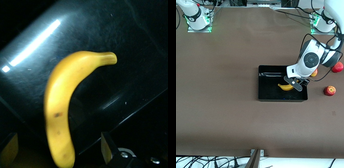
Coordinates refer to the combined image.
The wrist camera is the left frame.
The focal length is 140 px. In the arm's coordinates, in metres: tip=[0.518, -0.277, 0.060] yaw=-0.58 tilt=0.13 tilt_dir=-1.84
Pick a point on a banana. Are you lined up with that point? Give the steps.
Banana: at (61, 110)
Going straight down, the gripper lands at: (60, 124)
Error right in the image: about 0.000 m
Error up in the image: about 0.019 m
Image right, in the arm's axes = (cos(yaw), sin(yaw)) = (cos(-0.58), sin(-0.58)) = (0.836, -0.548)
Image up, in the arm's axes = (-sin(yaw), cos(yaw)) = (0.548, 0.836)
Move = error right * image right + error up * image up = 0.000 * (0.836, -0.548) + 0.019 * (0.548, 0.836) = (0.010, 0.016) m
Target = tip + move = (0.518, -0.277) + (0.010, 0.016) = (0.528, -0.261) m
Distance to move = sqrt(0.010^2 + 0.016^2) = 0.019 m
Lined up (within 0.02 m)? 0.019 < 0.02, so yes
